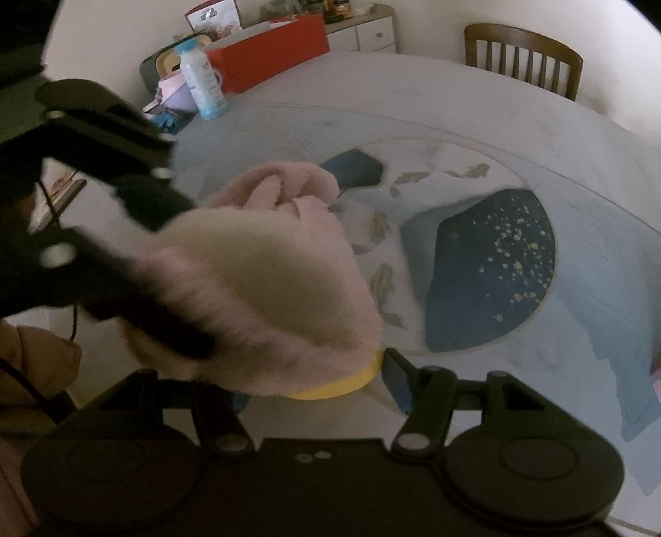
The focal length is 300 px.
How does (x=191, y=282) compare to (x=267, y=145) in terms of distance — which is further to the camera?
(x=267, y=145)

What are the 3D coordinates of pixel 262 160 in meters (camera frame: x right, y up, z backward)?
(-0.075, 0.147, -0.345)

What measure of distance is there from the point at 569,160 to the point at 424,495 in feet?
1.311

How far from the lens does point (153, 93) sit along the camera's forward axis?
658mm

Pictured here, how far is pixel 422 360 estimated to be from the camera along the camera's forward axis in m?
0.181

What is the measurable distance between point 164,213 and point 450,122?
0.364 metres

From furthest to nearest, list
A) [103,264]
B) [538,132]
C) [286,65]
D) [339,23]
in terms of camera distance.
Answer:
[339,23], [286,65], [538,132], [103,264]

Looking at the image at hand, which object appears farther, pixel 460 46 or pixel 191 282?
pixel 460 46

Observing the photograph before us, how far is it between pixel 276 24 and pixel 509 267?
86.2 centimetres

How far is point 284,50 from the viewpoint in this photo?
1.750 ft

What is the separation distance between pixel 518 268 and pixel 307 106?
385 mm

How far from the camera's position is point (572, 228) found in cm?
21.0

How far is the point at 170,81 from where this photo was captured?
0.443 meters

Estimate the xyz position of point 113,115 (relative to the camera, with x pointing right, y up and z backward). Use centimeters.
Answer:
(-9.4, 7.4, -9.7)

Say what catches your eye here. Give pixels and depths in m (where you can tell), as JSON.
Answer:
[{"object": "container", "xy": [339, 382]}, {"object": "patterned worktop", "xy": [517, 124], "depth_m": 0.312}, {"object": "pink towel", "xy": [265, 285], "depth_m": 0.076}]

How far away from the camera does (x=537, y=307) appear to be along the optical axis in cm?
18.1

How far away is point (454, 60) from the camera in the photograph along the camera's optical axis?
915mm

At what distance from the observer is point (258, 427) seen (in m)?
0.175
